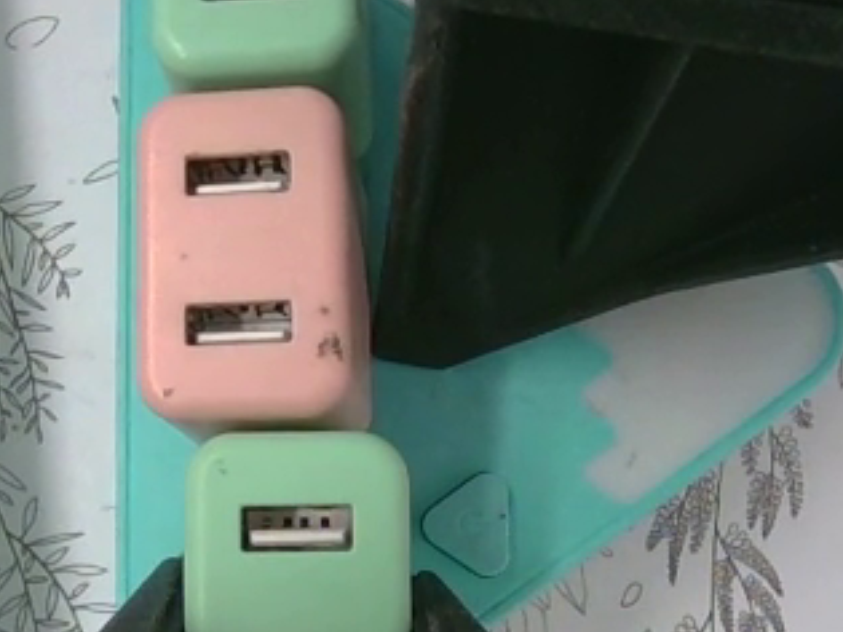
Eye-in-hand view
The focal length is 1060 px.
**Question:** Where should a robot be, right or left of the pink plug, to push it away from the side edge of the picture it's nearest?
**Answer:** left

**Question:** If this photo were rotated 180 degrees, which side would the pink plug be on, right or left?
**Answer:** right

